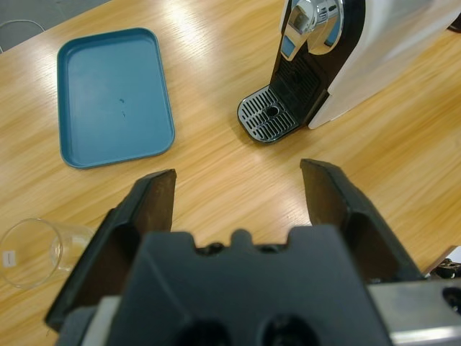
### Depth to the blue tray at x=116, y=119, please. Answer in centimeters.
Estimated at 33.7 cm.

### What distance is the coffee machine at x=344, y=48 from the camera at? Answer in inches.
7.5 in.

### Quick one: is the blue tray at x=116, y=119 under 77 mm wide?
No

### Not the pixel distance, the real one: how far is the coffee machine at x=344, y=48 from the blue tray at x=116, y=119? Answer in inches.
Close to 12.7 in.

